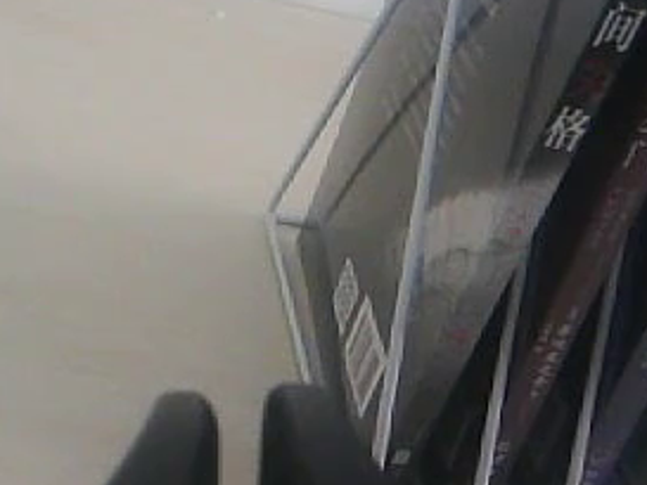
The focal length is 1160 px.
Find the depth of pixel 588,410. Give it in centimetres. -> Maybe 35.7 cm.
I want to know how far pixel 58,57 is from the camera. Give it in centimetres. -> Looks like 55.8 cm.
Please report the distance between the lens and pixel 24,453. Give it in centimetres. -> Estimated at 35.4 cm.
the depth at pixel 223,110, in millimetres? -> Its depth is about 565 mm.
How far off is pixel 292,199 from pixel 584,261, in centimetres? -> Roughly 20.2 cm in a straight line.
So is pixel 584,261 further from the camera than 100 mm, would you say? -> yes
